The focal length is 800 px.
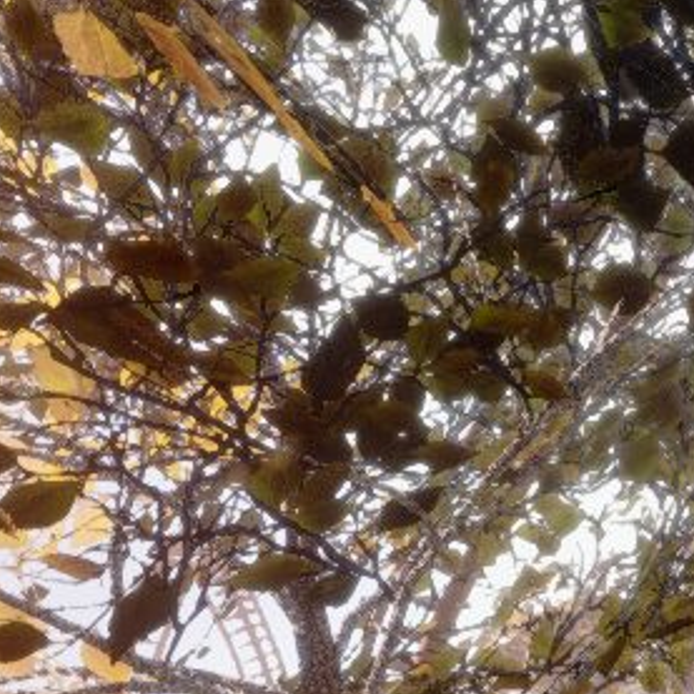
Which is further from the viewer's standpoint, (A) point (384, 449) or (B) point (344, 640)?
(B) point (344, 640)

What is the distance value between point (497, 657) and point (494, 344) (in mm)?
3545

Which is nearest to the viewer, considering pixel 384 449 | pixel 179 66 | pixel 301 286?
pixel 179 66

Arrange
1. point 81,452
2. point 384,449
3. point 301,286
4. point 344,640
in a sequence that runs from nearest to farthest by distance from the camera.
1. point 384,449
2. point 301,286
3. point 81,452
4. point 344,640

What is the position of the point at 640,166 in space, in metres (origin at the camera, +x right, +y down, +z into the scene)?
(0.68, -0.40, 1.91)

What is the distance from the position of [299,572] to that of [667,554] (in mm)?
2039

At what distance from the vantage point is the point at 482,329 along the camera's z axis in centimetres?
169

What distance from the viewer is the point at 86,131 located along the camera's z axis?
1.57 metres

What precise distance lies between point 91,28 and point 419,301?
3030 mm

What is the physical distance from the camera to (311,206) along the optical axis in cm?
183

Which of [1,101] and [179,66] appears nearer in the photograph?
[179,66]

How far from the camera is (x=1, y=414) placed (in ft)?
7.96

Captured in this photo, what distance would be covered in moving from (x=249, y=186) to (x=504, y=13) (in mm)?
682

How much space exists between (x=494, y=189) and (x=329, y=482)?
814 millimetres

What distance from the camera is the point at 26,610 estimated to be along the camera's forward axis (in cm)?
177

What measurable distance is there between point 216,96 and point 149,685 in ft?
5.56

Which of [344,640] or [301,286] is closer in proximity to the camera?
[301,286]

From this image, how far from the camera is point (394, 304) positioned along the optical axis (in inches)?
69.6

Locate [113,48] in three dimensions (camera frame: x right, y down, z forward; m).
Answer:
(-0.46, -0.57, 1.81)

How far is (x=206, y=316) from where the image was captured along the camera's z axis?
7.93 feet

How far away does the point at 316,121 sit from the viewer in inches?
64.9

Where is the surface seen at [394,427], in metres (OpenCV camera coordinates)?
(0.11, 0.19, 1.79)

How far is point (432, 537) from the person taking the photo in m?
2.32
